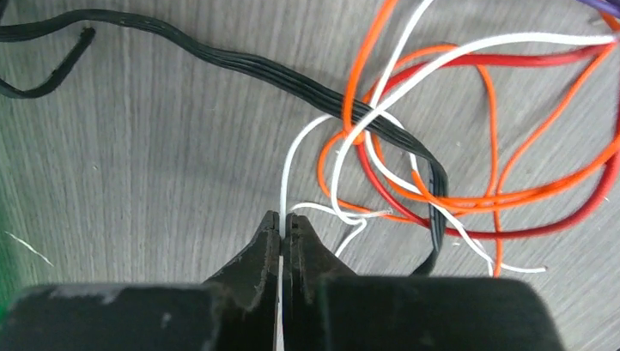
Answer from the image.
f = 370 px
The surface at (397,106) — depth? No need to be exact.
14 cm
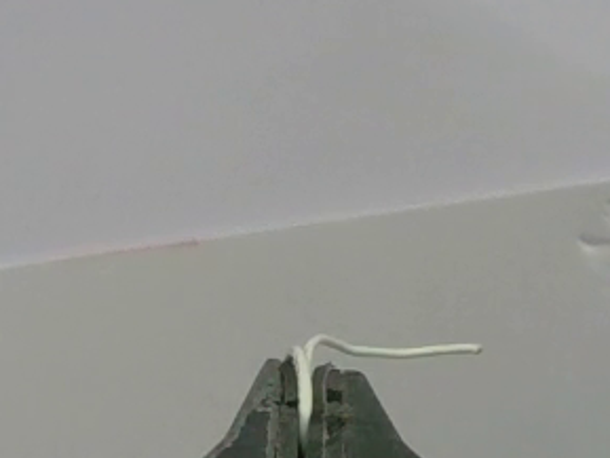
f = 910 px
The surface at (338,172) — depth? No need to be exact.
33 cm
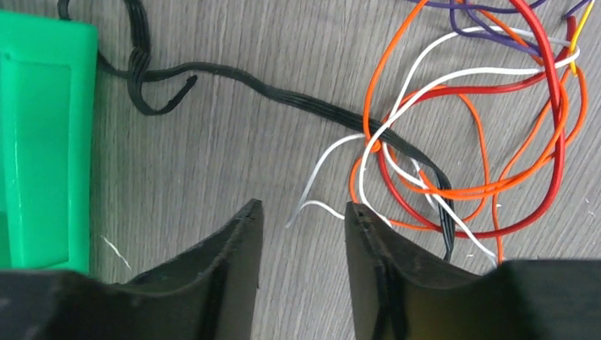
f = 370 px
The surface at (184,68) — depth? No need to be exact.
16 cm
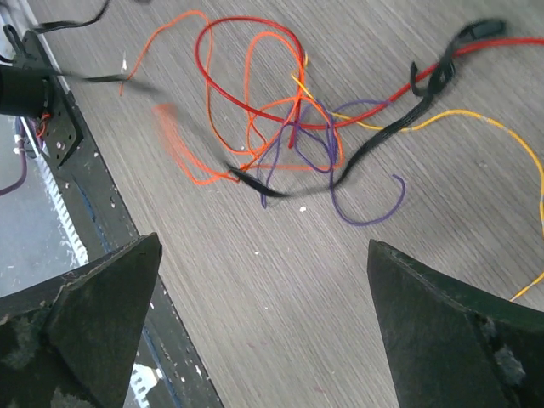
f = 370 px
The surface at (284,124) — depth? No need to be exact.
31 cm
